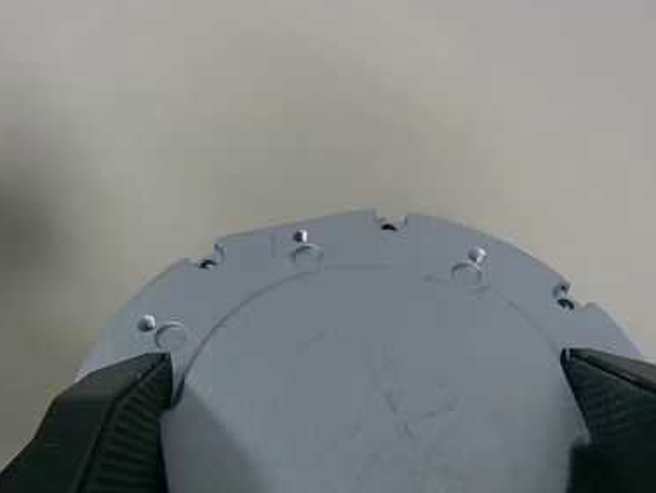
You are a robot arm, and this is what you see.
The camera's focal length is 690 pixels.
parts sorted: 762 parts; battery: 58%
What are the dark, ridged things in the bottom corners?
The gripper's fingers
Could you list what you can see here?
I can see a round grey disc with notches and small holes, two dark gripper fingers, and a plain pale surface.
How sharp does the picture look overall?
A little soft and slightly blurry
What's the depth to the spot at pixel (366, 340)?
3.9in
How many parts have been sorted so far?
So far, 762 parts have been sorted.
